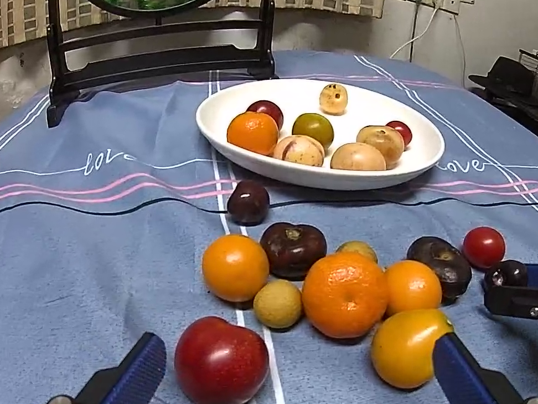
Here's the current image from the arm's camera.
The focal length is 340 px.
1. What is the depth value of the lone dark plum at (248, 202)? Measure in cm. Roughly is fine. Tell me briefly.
It's 24 centimeters away.
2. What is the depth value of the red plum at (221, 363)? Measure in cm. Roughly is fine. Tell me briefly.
It's 13 centimeters away.
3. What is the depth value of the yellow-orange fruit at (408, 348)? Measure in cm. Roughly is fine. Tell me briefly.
It's 14 centimeters away.
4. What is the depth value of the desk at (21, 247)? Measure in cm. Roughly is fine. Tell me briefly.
It's 19 centimeters away.
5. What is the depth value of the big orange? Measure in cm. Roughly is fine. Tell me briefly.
It's 16 centimeters away.
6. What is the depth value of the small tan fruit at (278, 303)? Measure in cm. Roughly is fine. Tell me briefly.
It's 17 centimeters away.
